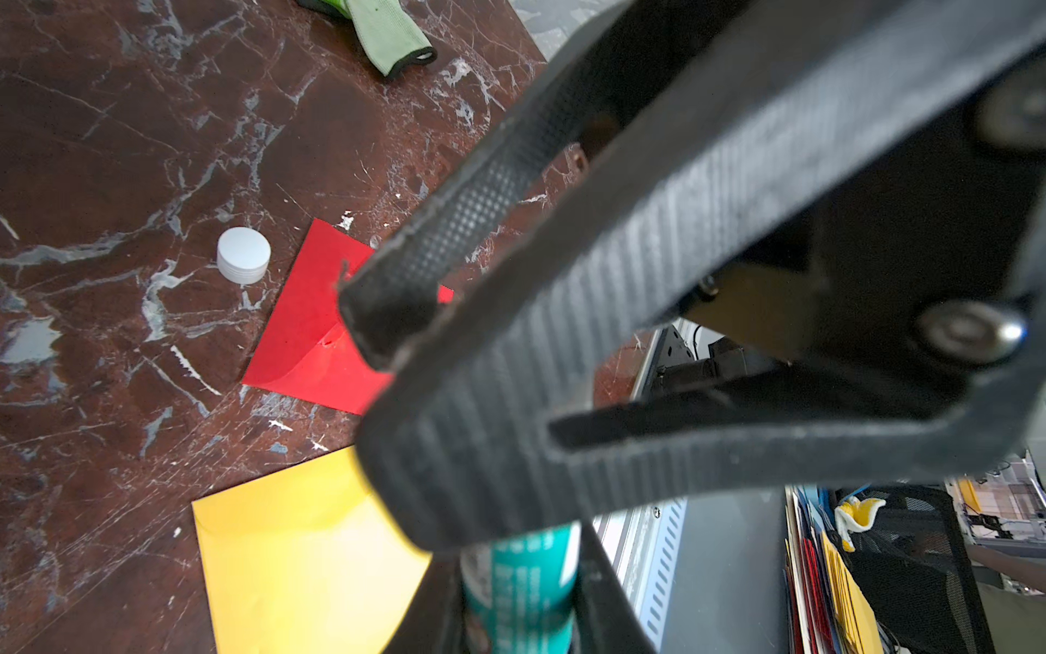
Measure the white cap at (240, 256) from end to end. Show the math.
Real span ≈ 2.9 cm
Edge pixels: (231, 281), (252, 229)
Apparent span = √((252 − 231)² + (281 − 229)²) = 56 px
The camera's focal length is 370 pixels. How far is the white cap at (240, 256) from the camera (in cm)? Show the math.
Distance = focal length × real span / apparent span = 370 × 2.9 / 56 = 19.2 cm
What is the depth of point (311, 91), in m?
0.28
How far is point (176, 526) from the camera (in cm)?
17.2
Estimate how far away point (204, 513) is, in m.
0.18
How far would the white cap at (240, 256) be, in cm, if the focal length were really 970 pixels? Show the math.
Distance = focal length × real span / apparent span = 970 × 2.9 / 56 = 50.2 cm
